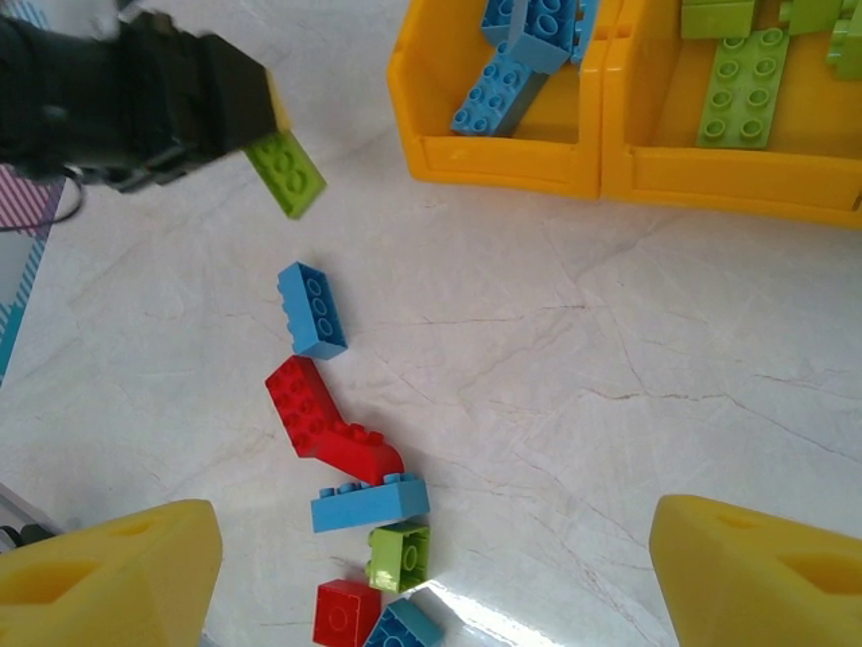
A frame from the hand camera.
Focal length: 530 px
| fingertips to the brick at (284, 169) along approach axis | 26.3 cm |
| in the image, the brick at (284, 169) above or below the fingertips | above |
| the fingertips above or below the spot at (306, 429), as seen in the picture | below |
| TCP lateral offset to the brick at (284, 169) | 8.8 cm left |
